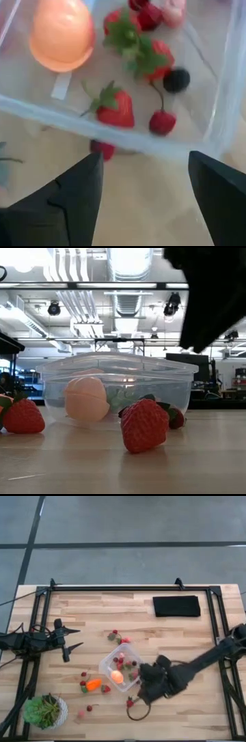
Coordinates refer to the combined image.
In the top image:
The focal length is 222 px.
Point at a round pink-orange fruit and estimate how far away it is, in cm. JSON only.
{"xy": [60, 34], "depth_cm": 16.4}
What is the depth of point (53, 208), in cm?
5.4
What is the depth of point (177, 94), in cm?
21.3
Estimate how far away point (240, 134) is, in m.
0.211
